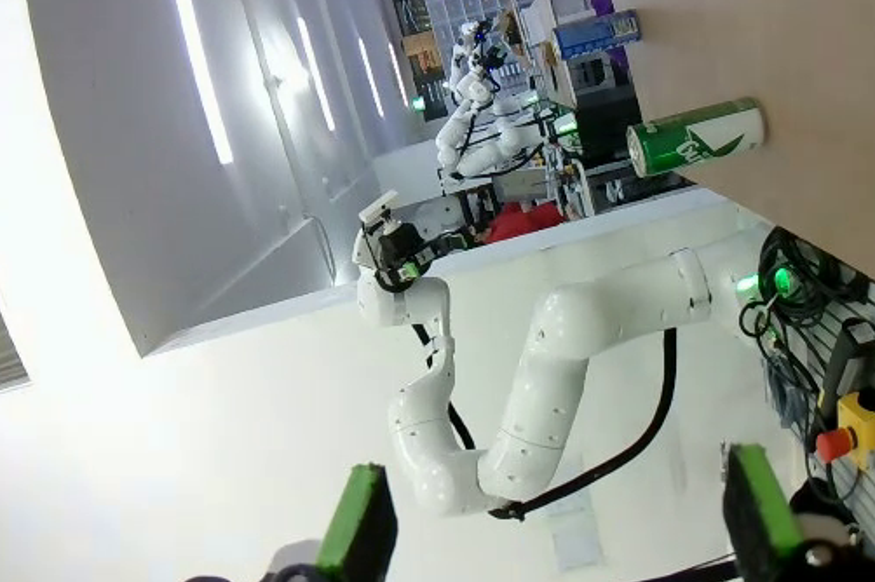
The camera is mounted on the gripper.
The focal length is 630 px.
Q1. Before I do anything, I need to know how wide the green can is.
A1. approximately 49 mm

